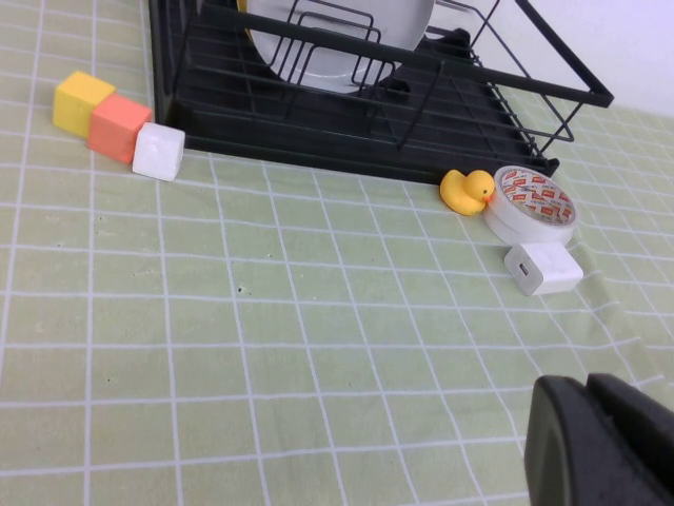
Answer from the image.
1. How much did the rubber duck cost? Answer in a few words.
Can't tell from the photo.
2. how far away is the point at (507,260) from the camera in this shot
592mm
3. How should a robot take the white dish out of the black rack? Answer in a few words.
Grip its rim and lift gently.
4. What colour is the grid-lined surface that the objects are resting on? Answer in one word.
Green
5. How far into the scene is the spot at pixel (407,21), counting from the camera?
662mm
